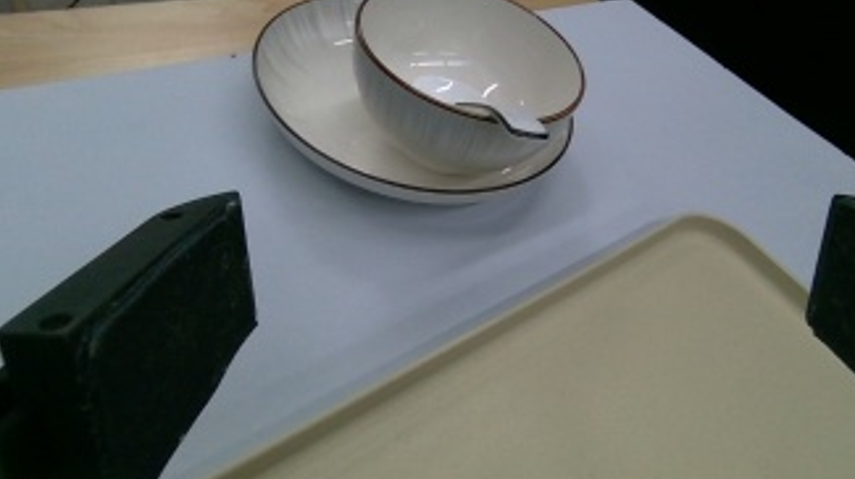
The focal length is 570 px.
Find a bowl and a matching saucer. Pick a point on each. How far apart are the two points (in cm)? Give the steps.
Bowl: pixel (469, 69), depth ≈ 31.9 cm
Matching saucer: pixel (306, 40), depth ≈ 34.0 cm
Gap in the image plane ≈ 10.0 cm
Depth gap = 34.0 − 31.9 = 2.1 cm
Straight-line distance = √(gap in the image plane² + depth gap²) = √(10.0² + 2.1²) = 10.2 cm
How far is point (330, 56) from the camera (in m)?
0.347
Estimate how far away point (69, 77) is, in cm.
32.4
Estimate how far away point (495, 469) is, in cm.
21.1
